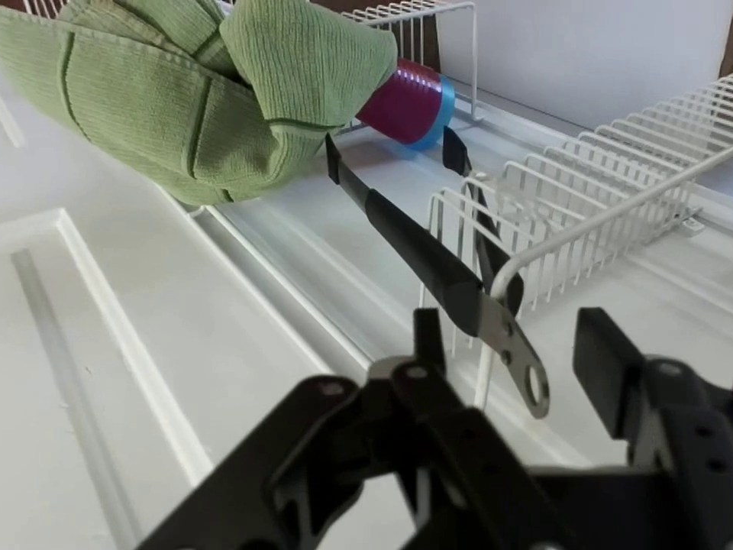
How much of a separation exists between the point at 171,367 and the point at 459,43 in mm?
1313

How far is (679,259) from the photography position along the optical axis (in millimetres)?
379

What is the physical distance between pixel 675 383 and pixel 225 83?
13.10 inches

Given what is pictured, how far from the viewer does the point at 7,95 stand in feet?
2.293

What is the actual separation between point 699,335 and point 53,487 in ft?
1.153

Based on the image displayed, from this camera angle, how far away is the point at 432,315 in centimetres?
15.7

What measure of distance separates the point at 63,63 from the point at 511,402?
33.7cm

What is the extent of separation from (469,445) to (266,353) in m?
0.246

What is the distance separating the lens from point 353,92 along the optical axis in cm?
40.7

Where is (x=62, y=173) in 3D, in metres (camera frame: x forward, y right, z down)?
(0.523, -0.269, -0.091)

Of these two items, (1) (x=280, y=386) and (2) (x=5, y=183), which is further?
(2) (x=5, y=183)

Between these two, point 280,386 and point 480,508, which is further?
point 280,386

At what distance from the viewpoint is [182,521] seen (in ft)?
0.279

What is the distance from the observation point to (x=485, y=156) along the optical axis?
1.700ft

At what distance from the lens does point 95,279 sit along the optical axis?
39.4cm

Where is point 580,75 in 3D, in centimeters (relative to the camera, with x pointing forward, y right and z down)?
(115.5, 45.3, -42.2)

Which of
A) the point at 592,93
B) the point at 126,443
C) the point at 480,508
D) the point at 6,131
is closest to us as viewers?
the point at 480,508

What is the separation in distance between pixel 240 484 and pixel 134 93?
325mm

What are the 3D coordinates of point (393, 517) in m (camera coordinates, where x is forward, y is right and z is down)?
(0.240, 0.012, 0.105)

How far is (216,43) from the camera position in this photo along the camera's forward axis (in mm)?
365

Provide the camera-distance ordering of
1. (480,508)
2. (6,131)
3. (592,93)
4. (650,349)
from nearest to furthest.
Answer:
(480,508), (650,349), (6,131), (592,93)

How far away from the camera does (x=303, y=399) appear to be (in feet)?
0.378
